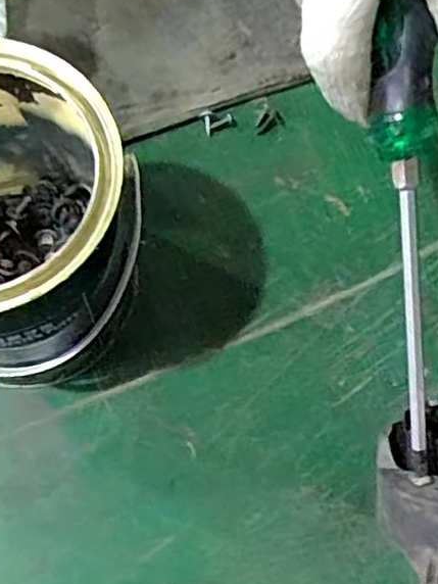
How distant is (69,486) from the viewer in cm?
44.1

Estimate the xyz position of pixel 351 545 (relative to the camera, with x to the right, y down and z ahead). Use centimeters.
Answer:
(8.6, 16.6, 43.9)

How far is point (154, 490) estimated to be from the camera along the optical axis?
1.454 feet

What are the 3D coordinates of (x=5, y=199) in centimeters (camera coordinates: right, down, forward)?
(-15.4, -6.6, 48.9)

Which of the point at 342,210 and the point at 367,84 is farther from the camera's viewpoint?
the point at 342,210

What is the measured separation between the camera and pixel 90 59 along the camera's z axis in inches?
21.49

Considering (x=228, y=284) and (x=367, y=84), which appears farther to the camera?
(x=228, y=284)

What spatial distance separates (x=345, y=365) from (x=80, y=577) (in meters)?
0.230

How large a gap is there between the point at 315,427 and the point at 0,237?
0.851 ft

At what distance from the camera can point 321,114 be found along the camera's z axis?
553 mm

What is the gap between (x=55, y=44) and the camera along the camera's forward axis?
0.547 meters

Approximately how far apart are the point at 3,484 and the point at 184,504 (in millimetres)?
122

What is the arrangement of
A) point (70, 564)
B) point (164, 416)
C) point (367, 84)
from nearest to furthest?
point (367, 84), point (70, 564), point (164, 416)

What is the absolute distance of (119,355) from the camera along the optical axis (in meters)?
0.472

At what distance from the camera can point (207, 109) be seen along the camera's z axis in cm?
54.7

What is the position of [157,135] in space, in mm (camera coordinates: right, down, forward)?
(-48, -120, 537)

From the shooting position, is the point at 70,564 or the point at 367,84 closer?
the point at 367,84

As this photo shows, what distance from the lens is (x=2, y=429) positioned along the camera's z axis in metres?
0.449

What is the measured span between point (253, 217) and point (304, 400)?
0.143 metres

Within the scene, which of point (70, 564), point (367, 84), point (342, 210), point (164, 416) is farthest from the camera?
point (342, 210)

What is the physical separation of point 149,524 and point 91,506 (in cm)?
4.0

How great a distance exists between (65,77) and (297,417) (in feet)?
0.859

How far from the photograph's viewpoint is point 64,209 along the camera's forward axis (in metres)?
0.470
